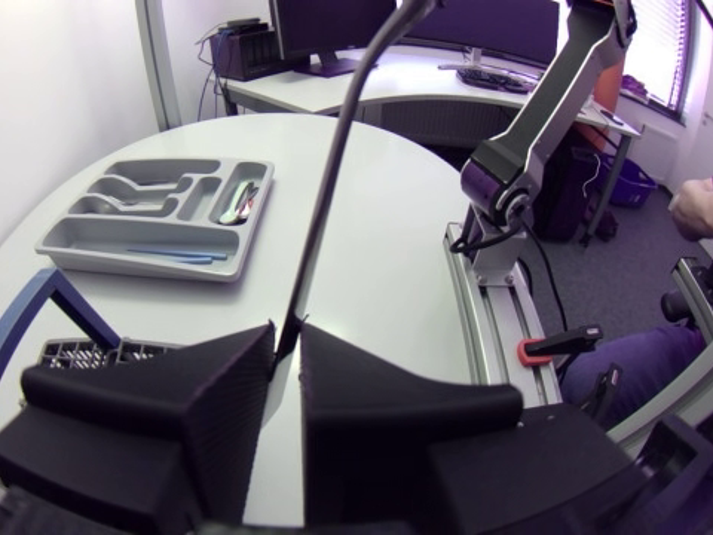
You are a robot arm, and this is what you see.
Query: I need to know which of the surface at (271, 216) and the surface at (437, 364) is farther from the camera.
Result: the surface at (271, 216)
Query: How far back from the lens is the surface at (348, 173)?
Result: 0.618 metres
Query: Quick sanity check: the surface at (495, 225) more than 0.2 metres out from the camera? (Y/N)
Result: Y
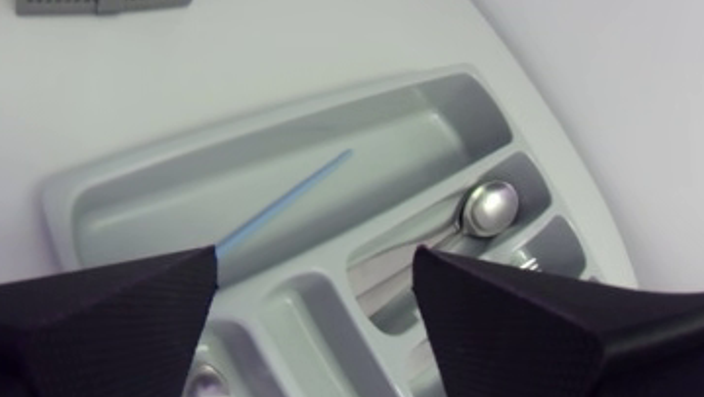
Query: I need to know which of the surface at (122, 313) and the surface at (302, 354) is farther from the camera.
Result: the surface at (302, 354)
Query: How far back from the lens is the surface at (431, 96)?
Result: 0.375 metres
Query: Quick sanity check: the surface at (450, 67) more than 0.2 metres out from the camera? (Y/N)
Result: Y
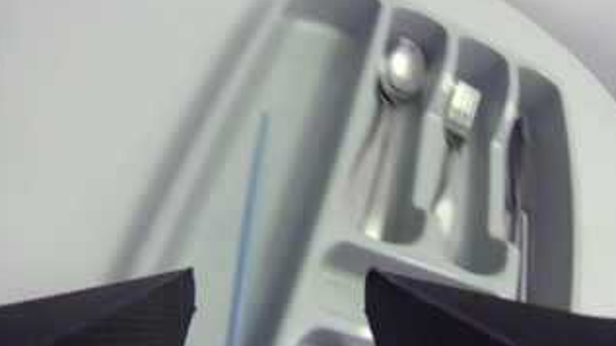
Query: I need to know which of the surface at (344, 57) and the surface at (105, 80) is farther from the camera.
Result: the surface at (344, 57)
Query: How far back from the lens is the surface at (70, 20)?
Result: 0.339 metres
Query: Quick sanity check: the surface at (607, 164) more than 0.3 metres out from the camera? (Y/N)
Result: Y
